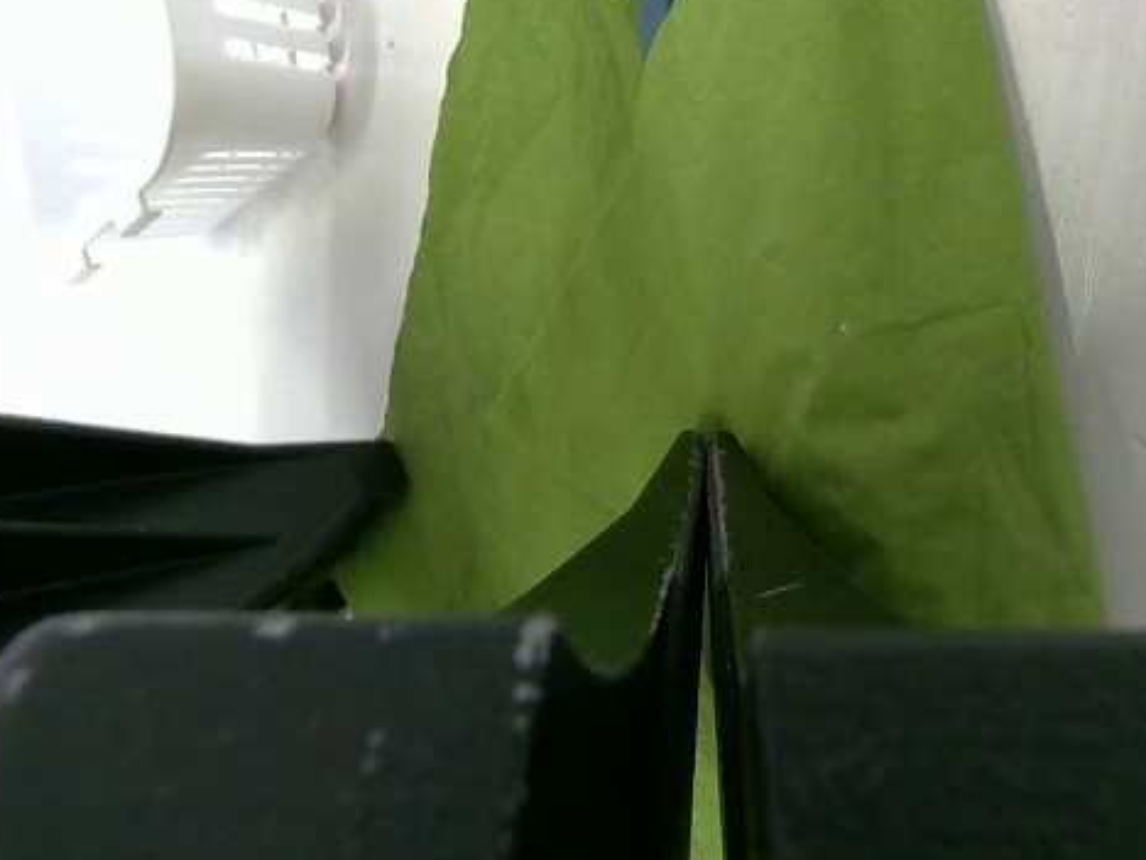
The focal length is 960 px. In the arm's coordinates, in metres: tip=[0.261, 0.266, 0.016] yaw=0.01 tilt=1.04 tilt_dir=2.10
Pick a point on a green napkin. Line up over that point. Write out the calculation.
Green napkin: pixel (760, 231)
Spot straight below the gripper: (741, 445)
Gap right in the picture ≈ 0.014 m
Gap up in the picture ≈ 0.034 m
Picture right, in the arm's axes = (cos(yaw), sin(yaw)) = (cos(0.01), sin(0.01)) = (1.000, 0.010)
Picture up, in the arm's axes = (-sin(yaw), cos(yaw)) = (-0.010, 1.000)
Move = gap right * picture right + gap up * picture up = 0.014 * (1.000, 0.010) + 0.034 * (-0.010, 1.000) = (0.014, 0.034) m
Goal = tip + move = (0.261, 0.266) + (0.014, 0.034) = (0.275, 0.300) m
Distance to move = sqrt(0.014^2 + 0.034^2) = 0.037 m
Lined up already (within 0.02 m)? 0.037 >= 0.02, so no
